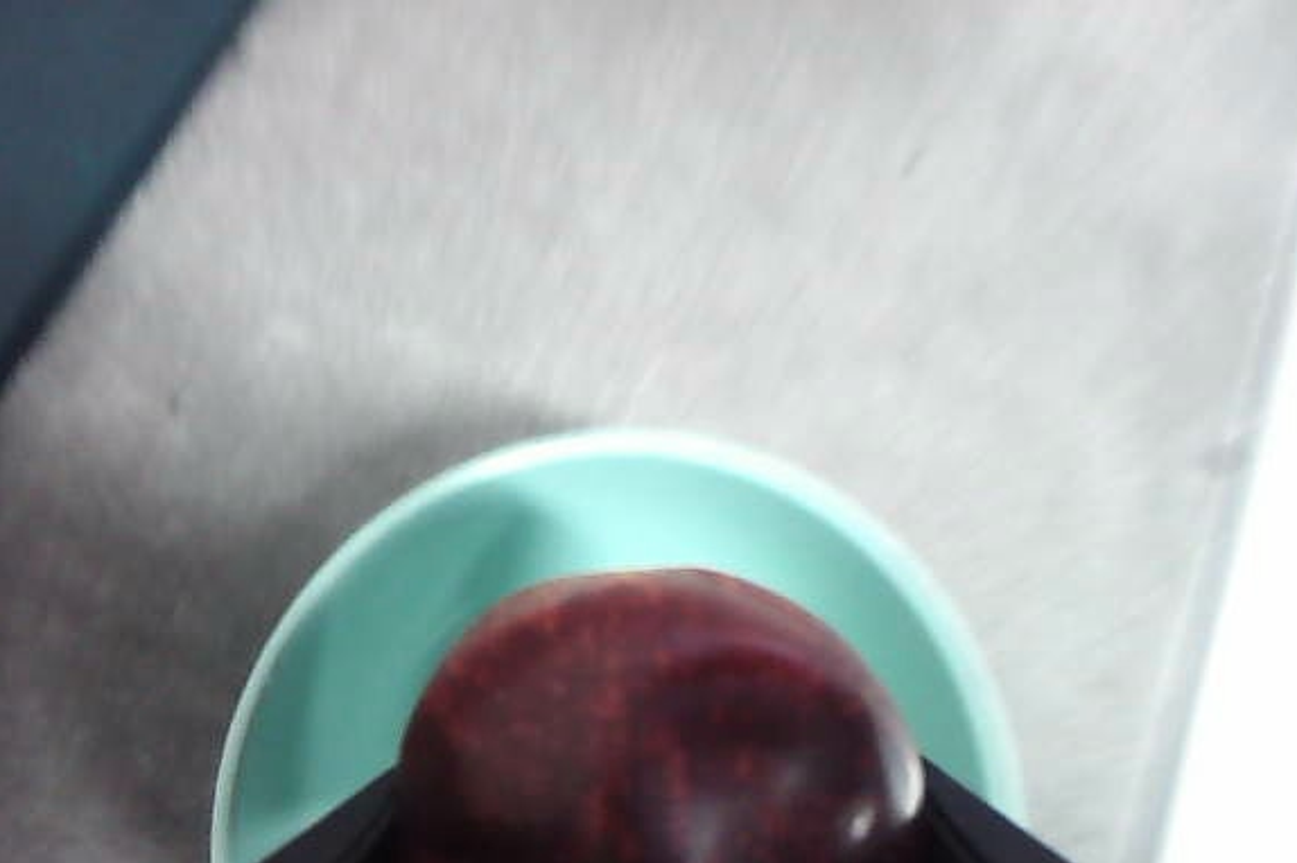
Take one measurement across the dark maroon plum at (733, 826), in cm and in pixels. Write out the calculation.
Real size ≈ 5.1 cm
Endpoints: (403, 826), (916, 826)
Size in the image = 916 − 403 = 513 px
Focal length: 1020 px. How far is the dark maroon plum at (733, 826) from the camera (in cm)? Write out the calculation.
Depth = focal length × real size / size in the image = 1020 × 5.1 / 513 = 10.1 cm
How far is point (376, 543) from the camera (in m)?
0.156
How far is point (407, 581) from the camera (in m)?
0.170
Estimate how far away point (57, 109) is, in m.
0.209
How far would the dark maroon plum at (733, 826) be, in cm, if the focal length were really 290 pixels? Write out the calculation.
Depth = focal length × real size / size in the image = 290 × 5.1 / 513 = 2.9 cm
